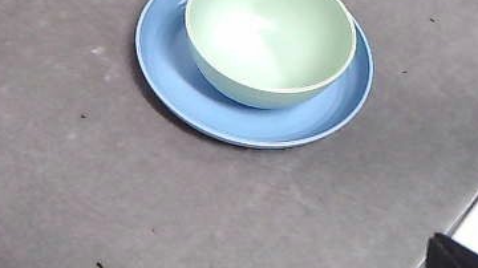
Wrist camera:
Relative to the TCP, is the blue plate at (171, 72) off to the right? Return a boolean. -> False
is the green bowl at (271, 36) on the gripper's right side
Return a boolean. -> True
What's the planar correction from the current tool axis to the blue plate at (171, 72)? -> 30 mm left, 73 mm down
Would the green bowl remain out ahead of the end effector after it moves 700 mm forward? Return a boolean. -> False
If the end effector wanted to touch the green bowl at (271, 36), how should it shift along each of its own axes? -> 56 mm right, 54 mm down, 414 mm forward
